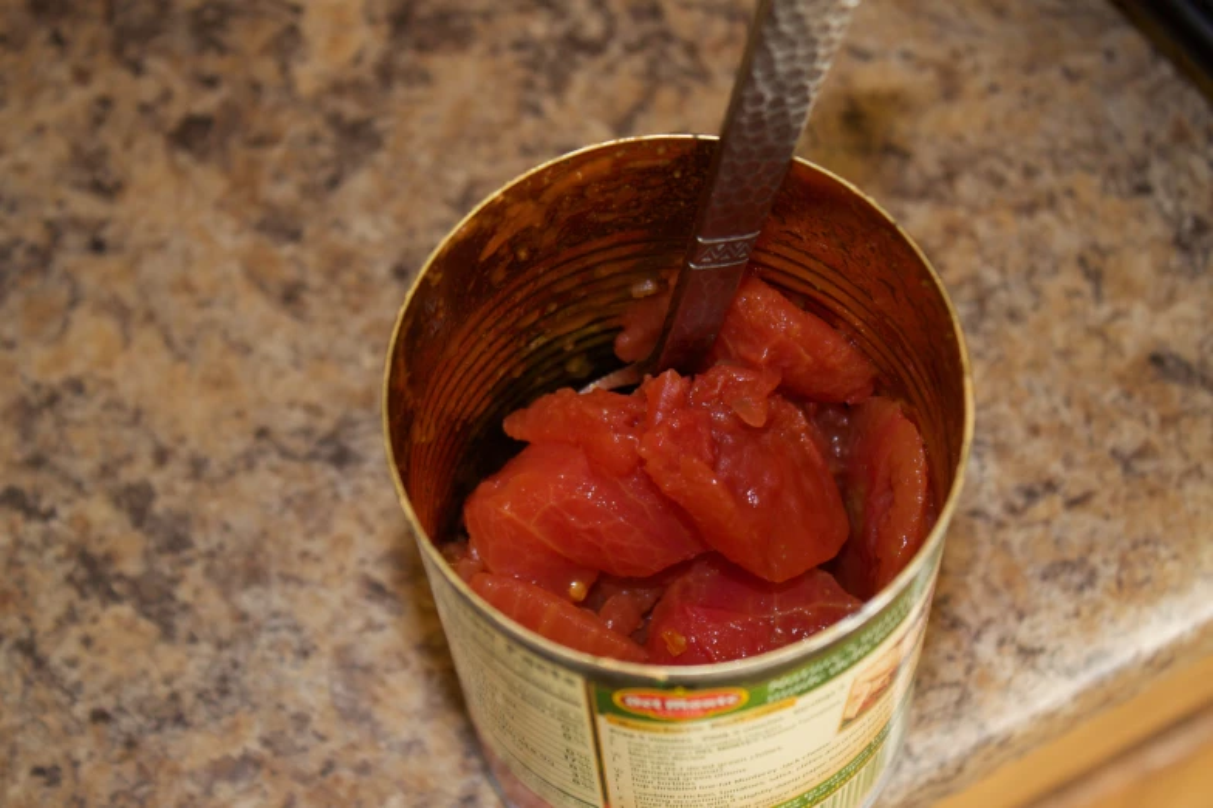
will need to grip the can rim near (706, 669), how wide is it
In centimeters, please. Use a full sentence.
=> The span of the can rim near (706, 669) from edge to edge is 6.8 cm.
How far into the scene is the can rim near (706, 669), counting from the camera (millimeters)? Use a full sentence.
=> Along the camera's viewing axis, the can rim near (706, 669) is 225 mm out.
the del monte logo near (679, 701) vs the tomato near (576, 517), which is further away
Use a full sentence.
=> Of the two, the del monte logo near (679, 701) and the tomato near (576, 517), the farther is the tomato.
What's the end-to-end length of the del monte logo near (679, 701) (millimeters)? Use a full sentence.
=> The object referred to as the del monte logo near (679, 701) is roughly 16 mm long.
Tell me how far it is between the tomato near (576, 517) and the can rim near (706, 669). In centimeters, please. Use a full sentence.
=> The distance separating the tomato near (576, 517) and the can rim near (706, 669) is roughly 5.3 cm.
